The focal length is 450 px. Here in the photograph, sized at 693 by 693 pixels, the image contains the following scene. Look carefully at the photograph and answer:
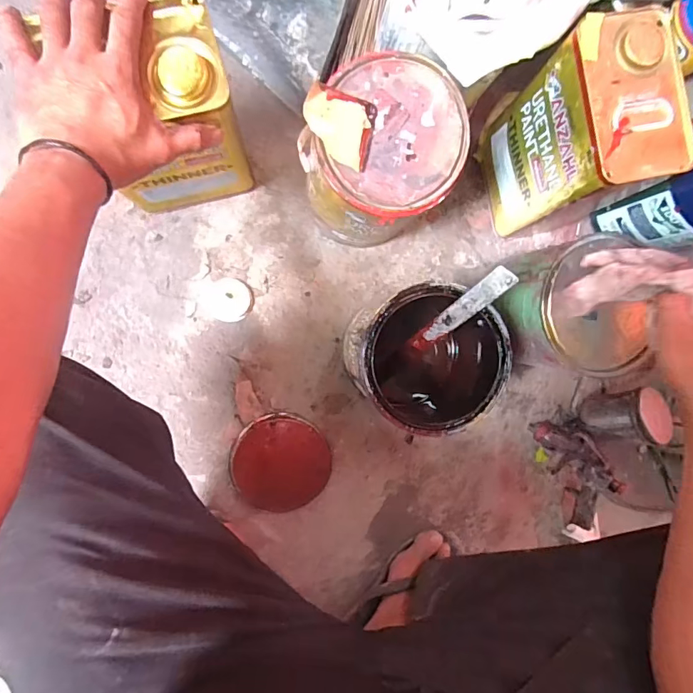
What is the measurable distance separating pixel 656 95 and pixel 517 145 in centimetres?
14.8

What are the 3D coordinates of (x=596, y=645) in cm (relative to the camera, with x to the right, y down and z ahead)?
(19.8, 23.7, 36.0)

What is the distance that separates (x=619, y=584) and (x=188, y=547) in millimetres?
361

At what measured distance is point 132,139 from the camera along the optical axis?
36.6cm

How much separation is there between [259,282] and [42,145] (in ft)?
1.06

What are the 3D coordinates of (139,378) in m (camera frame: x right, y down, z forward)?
(-0.288, 0.045, 0.632)

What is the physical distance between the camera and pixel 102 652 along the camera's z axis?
0.971ft

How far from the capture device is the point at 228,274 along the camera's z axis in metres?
0.64

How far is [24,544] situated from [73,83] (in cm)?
32.8

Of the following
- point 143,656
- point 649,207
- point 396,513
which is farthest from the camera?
point 396,513

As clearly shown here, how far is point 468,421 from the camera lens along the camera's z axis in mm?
494

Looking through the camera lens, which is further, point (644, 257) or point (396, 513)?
point (396, 513)

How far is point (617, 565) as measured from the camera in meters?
0.41

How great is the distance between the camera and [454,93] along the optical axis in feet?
1.46

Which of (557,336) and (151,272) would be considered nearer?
(557,336)

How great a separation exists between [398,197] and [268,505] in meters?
0.46

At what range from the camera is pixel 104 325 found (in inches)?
24.27

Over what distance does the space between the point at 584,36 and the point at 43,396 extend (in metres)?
0.54

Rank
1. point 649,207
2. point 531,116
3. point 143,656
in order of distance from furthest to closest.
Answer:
point 649,207 → point 531,116 → point 143,656

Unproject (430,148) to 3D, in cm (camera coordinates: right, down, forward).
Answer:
(8.6, -20.1, 46.1)

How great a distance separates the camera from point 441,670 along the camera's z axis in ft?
1.20

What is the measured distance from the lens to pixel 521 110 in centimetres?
53.5

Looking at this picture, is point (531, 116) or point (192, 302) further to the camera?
point (192, 302)
